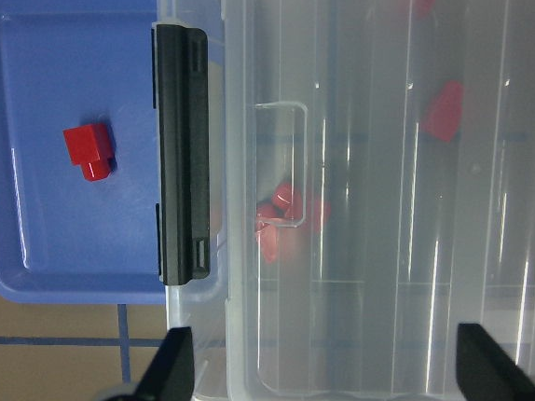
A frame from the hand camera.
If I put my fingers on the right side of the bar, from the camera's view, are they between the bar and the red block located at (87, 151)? No.
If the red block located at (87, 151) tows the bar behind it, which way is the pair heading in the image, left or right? Left.
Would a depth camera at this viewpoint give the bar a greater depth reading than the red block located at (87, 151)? No.
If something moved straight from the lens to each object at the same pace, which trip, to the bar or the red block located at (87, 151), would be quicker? The bar.
